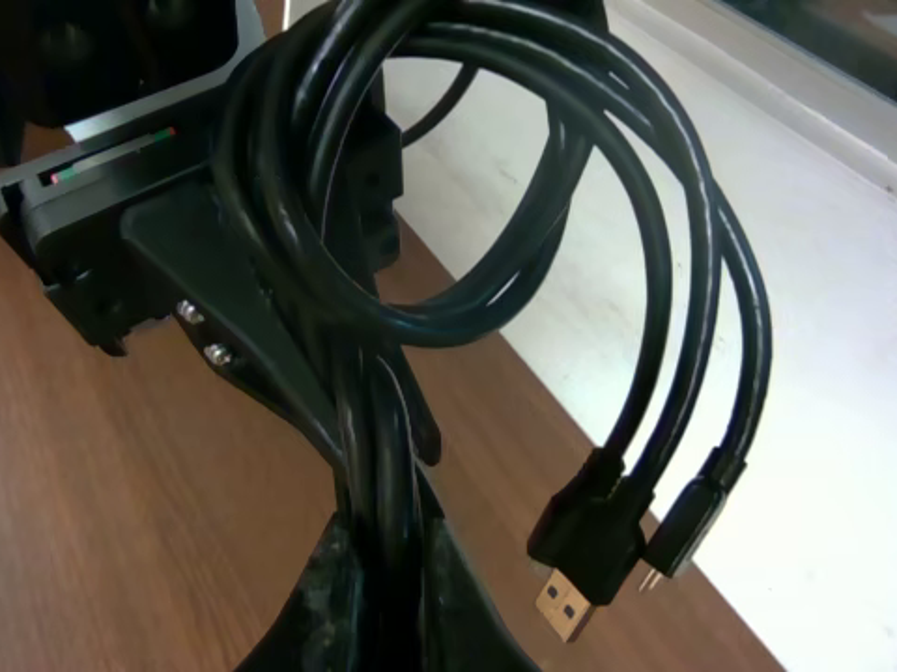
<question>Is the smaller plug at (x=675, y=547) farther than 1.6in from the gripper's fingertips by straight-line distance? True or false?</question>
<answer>True</answer>
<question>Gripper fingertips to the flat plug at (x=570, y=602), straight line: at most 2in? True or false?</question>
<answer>False</answer>
